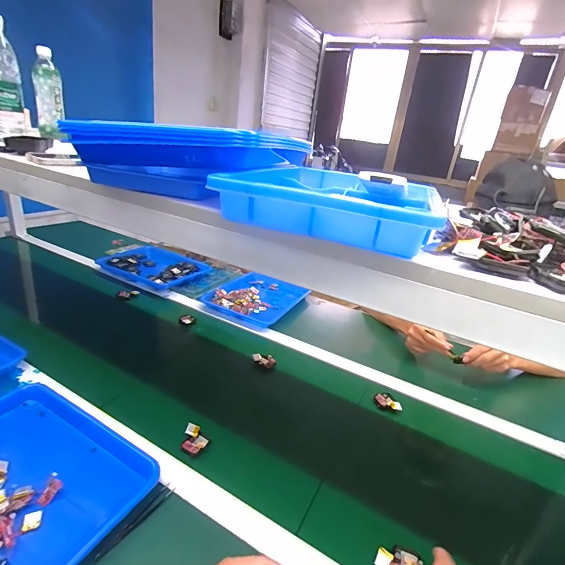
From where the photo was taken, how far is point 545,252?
292mm

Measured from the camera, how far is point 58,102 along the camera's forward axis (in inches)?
34.09

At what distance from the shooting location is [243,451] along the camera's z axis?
0.578 meters

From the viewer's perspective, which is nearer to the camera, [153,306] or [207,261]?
[153,306]

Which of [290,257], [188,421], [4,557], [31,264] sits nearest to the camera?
[290,257]

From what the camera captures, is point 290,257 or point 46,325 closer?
point 290,257

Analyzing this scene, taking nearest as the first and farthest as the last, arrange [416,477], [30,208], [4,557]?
[4,557] < [416,477] < [30,208]

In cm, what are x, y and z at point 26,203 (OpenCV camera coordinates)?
(-113.9, -35.5, 153.2)

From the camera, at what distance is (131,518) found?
18.35 inches

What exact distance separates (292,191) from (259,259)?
83 mm

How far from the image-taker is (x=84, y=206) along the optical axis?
0.490 m

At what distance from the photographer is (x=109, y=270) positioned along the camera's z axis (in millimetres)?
1126

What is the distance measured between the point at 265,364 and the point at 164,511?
355 mm

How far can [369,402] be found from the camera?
72.4 cm

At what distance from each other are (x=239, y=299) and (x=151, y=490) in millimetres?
583

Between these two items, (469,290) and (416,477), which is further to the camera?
(416,477)

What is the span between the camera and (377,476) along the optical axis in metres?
1.187

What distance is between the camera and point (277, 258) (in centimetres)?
34.2

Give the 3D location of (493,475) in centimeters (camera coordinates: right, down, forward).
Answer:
(57.7, 52.5, 94.5)

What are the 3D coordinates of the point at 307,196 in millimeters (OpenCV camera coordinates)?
(22, -75, 297)

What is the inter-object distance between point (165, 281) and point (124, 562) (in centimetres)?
74.8

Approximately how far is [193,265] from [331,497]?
2.786 feet

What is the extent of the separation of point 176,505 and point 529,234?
560 millimetres
